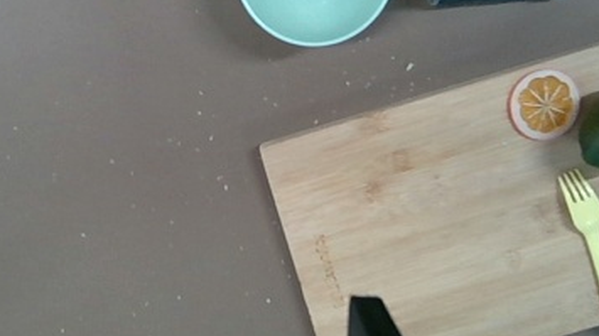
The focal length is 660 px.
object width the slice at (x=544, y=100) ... 56 mm
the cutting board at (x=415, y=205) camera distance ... 546 mm
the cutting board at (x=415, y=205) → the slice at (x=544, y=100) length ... 134 mm
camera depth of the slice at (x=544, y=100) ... 528 mm
